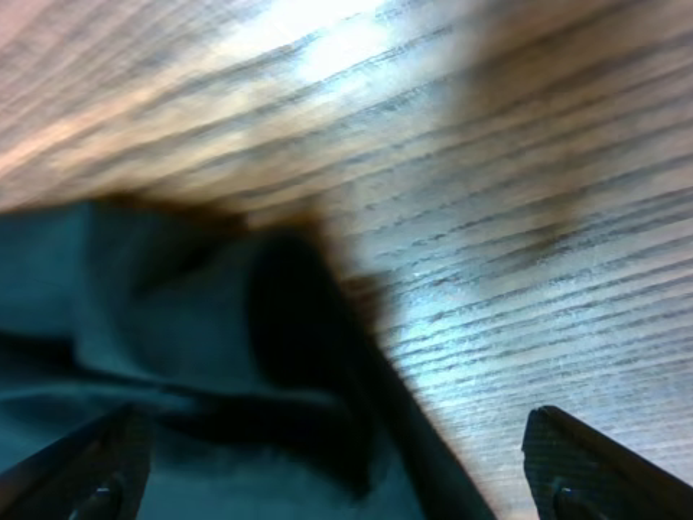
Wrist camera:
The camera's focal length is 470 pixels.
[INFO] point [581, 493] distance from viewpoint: 8 cm
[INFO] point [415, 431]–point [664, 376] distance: 7 cm
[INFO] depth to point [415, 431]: 14 cm
